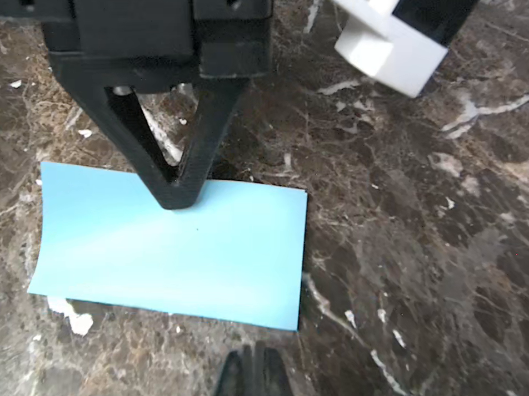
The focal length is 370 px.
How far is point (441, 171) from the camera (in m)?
0.193
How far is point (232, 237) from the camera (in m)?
0.167
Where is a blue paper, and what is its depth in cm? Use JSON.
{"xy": [209, 260], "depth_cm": 16.4}
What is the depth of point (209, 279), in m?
0.162
